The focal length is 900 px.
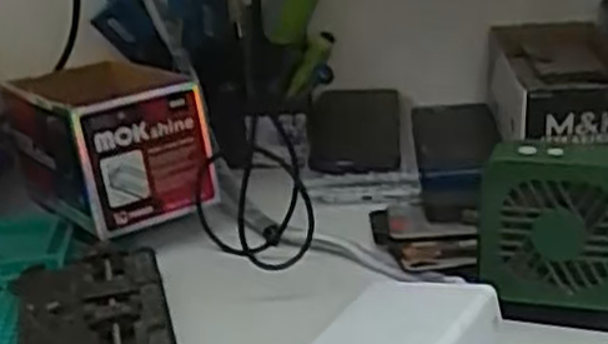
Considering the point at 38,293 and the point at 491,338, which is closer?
the point at 491,338

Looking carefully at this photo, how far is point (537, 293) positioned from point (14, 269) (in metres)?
0.356

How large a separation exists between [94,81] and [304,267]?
244mm

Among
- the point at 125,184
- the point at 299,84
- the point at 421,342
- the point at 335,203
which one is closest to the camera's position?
the point at 421,342

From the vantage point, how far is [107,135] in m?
0.623

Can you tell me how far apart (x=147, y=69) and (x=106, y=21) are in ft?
0.304

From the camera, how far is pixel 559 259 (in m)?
0.522

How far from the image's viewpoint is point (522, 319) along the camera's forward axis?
0.541 m

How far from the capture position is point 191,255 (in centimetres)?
64.0

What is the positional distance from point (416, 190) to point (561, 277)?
17.7 cm

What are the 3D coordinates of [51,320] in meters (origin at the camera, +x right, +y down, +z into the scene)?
(-0.151, 0.090, 0.558)

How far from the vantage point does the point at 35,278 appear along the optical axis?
2.023 feet

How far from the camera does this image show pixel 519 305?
0.538 meters

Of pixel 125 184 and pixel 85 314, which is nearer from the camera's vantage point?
pixel 85 314

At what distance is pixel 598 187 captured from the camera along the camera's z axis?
496 millimetres

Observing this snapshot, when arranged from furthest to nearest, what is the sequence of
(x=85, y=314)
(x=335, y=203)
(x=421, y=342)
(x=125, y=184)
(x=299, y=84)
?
(x=299, y=84) → (x=335, y=203) → (x=125, y=184) → (x=85, y=314) → (x=421, y=342)

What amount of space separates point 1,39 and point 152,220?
0.253 m

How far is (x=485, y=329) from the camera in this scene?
1.583 feet

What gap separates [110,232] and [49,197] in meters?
0.108

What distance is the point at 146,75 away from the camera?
739 millimetres

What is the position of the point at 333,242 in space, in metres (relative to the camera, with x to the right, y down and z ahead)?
(0.021, 0.049, 0.632)

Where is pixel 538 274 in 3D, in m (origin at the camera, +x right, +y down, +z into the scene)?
(0.143, 0.062, 0.533)
